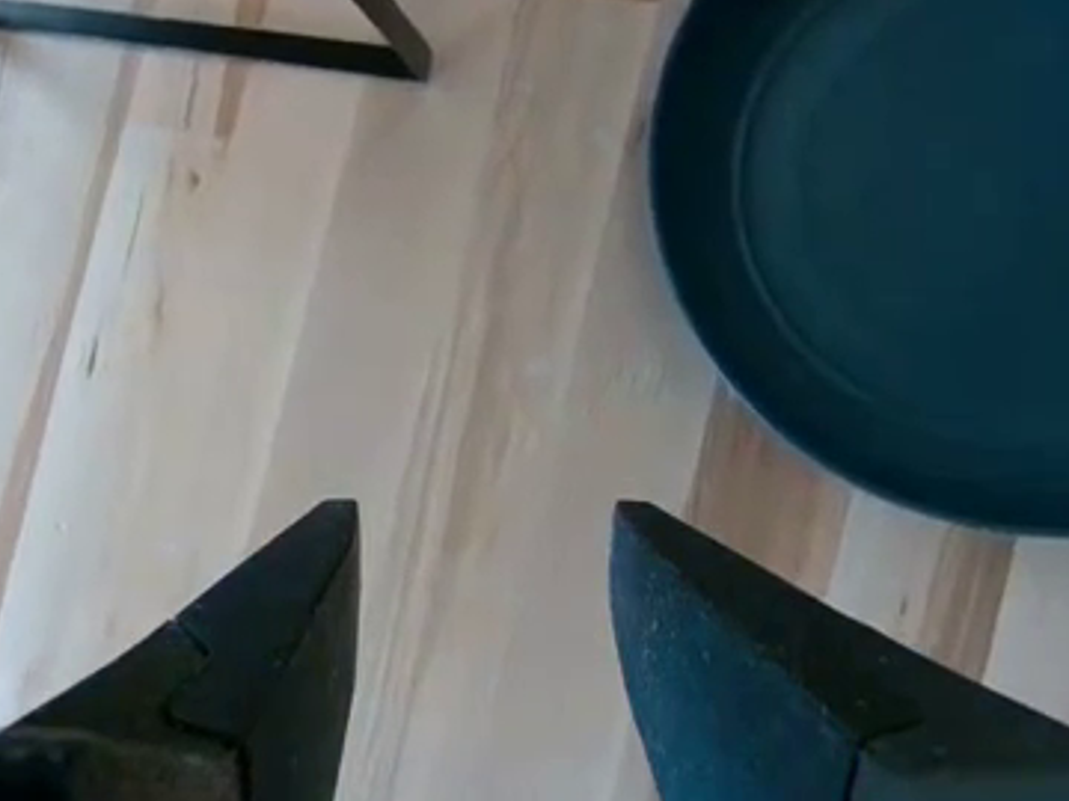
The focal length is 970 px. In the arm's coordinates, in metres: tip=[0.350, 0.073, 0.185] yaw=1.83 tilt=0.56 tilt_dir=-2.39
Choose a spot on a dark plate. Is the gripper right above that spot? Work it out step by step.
Dark plate: pixel (1008, 102)
Where the gripper would land: (626, 523)
Offset right in the picture ≈ 0.110 m
Offset up in the picture ≈ 0.119 m
Picture right, in the arm's axes = (cos(yaw), sin(yaw)) = (cos(1.83), sin(1.83)) = (-0.256, 0.967)
Picture up, in the arm's axes = (-sin(yaw), cos(yaw)) = (-0.967, -0.256)
Move = offset right × picture right + offset up × picture up = 0.110 × (-0.256, 0.967) + 0.119 × (-0.967, -0.256) = (-0.143, 0.076) m
Target = tip + move = (0.350, 0.073) + (-0.143, 0.076) = (0.207, 0.149) m
Distance to move = √((-0.143)² + 0.076²) = 0.162 m
Lined up (within 0.02 m)? 0.162 ≥ 0.02, so no
